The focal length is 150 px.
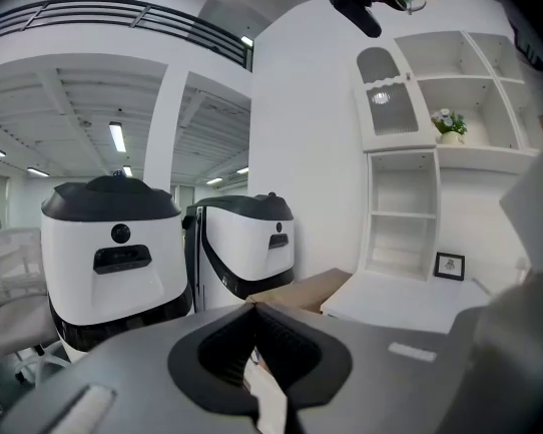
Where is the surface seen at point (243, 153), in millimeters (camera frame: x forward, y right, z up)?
(3707, -680, 1629)

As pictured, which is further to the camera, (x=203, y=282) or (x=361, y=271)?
(x=203, y=282)

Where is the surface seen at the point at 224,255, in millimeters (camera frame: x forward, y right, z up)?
(643, -209, -171)

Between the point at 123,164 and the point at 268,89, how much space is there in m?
4.614

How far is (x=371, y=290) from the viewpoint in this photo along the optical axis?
1.339ft

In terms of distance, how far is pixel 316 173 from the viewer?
1.011 m

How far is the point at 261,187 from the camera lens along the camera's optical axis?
1402mm

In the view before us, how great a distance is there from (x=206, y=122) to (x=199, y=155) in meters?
1.540

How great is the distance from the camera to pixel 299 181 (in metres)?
1.111

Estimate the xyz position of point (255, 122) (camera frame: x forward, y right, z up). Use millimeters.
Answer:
(1485, -147, 1009)

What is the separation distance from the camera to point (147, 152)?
861 mm

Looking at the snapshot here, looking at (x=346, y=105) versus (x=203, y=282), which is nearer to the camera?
(x=203, y=282)

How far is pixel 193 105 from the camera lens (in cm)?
163.7

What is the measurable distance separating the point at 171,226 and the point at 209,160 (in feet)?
13.829

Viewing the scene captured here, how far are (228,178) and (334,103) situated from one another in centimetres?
496.1

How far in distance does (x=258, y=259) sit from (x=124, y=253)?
1.675 ft

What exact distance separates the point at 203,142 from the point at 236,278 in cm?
332.7

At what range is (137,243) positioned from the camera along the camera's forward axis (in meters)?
0.332

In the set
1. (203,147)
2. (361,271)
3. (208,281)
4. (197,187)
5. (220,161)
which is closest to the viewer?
(361,271)

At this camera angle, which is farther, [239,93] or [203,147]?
[203,147]

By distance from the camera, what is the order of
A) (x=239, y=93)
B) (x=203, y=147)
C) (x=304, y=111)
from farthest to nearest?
(x=203, y=147)
(x=239, y=93)
(x=304, y=111)

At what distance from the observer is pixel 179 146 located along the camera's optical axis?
299.4cm

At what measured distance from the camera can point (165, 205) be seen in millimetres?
443
